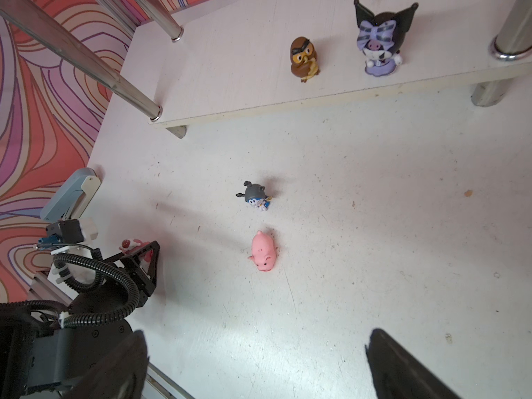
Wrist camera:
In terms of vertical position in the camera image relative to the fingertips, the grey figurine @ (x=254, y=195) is further up.
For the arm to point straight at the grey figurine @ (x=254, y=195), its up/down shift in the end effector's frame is 0.04 metres down.
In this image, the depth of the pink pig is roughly 0.31 metres.
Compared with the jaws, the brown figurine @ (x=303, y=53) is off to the right.
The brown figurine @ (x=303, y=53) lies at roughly 0.26 metres from the camera.
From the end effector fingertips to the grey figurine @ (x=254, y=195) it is 0.24 metres.
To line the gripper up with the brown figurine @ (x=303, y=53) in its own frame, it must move 0.12 metres up.
